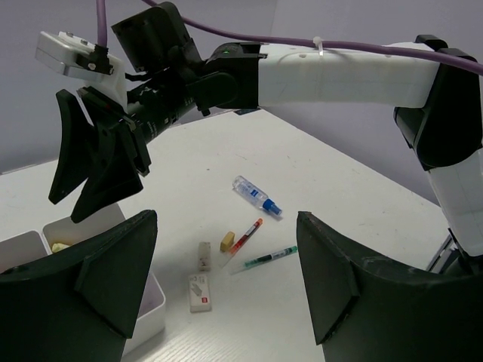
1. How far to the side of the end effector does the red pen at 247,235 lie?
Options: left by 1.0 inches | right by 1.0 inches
right by 1.0 inches
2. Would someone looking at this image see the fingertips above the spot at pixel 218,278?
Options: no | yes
yes
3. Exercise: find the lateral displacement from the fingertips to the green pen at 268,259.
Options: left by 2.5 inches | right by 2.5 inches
right by 2.5 inches
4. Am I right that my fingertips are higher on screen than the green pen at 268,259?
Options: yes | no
yes
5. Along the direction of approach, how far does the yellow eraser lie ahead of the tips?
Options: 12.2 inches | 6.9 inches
6.9 inches
